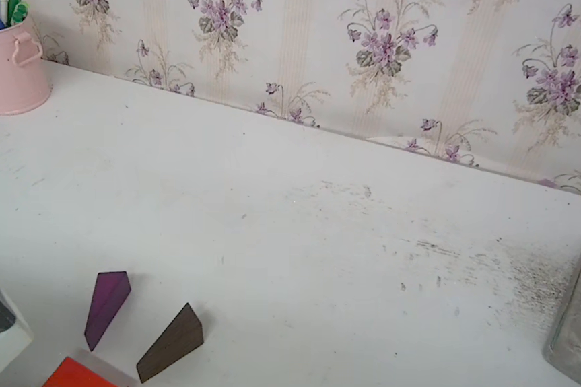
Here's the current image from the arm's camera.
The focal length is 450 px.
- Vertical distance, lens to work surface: 38.3cm
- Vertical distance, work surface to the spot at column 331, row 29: 12.6cm
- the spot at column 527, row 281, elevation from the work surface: 0.0cm
